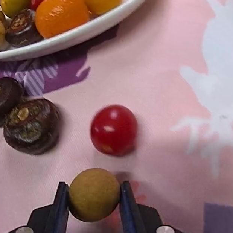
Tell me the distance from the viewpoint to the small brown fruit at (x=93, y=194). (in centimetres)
10.7 centimetres
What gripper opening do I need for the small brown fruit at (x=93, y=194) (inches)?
1.0 inches
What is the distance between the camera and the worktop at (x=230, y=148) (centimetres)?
13.1 centimetres
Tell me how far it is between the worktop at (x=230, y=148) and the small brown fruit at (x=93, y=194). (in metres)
0.092 metres
